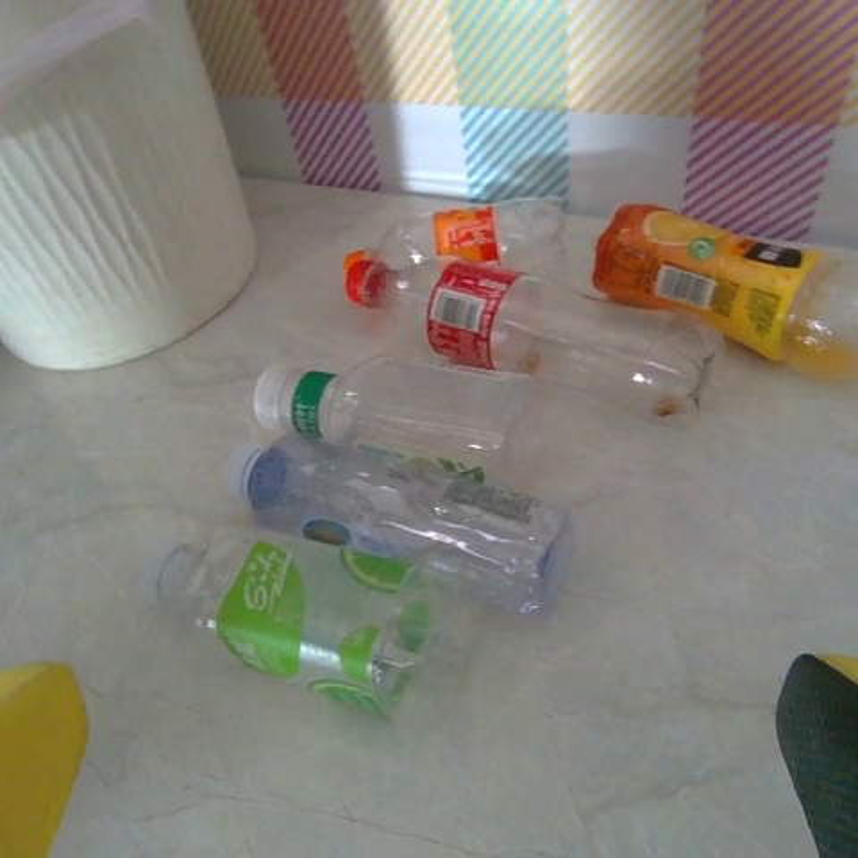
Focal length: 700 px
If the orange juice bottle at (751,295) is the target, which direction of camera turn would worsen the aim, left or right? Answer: Left.
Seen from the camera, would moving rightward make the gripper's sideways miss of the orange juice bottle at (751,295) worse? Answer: No.
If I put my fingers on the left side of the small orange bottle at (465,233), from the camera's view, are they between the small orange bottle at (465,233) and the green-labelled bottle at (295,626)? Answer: Yes.
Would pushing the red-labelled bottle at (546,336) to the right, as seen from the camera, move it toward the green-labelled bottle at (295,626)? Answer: No.
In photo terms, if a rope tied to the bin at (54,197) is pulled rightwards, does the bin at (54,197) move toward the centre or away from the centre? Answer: Toward the centre.
